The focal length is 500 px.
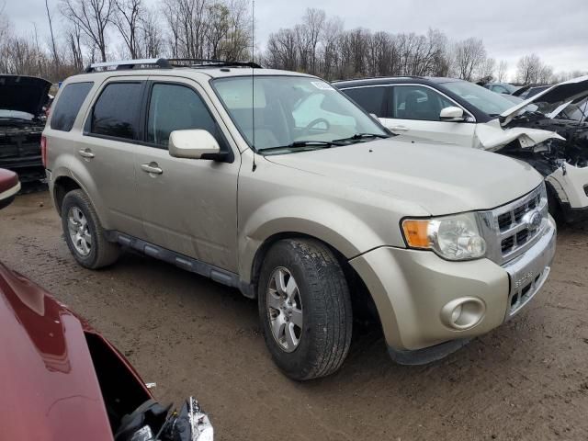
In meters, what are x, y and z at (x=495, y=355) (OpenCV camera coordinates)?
(1.31, 0.88, 3.23)

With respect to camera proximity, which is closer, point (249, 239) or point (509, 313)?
point (509, 313)

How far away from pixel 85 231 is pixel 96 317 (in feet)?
3.93

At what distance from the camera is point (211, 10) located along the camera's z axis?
6762 mm

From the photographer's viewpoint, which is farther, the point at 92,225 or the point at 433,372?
the point at 92,225

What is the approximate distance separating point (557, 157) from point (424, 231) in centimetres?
391

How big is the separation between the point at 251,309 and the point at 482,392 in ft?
6.16

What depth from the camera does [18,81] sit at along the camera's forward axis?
812 cm

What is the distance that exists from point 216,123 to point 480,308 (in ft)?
6.66

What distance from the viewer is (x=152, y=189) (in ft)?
12.4

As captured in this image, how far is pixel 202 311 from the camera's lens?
4.01 m

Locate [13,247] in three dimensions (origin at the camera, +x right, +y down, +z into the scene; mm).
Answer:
(-3312, 320, 5859)

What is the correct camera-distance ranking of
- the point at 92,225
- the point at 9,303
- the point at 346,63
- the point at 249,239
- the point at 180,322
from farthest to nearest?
the point at 346,63
the point at 92,225
the point at 180,322
the point at 249,239
the point at 9,303

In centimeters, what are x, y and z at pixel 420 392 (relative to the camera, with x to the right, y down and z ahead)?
(74, 101, 292)

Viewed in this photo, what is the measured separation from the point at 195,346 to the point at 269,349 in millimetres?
642

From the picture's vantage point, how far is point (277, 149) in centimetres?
327

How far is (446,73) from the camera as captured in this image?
2381 inches

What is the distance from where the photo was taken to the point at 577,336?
3441 mm

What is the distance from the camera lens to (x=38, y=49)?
36094mm

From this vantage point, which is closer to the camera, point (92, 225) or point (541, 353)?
point (541, 353)

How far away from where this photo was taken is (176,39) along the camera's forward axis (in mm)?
20750

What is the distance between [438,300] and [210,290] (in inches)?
97.4

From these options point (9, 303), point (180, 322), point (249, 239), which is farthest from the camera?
point (180, 322)
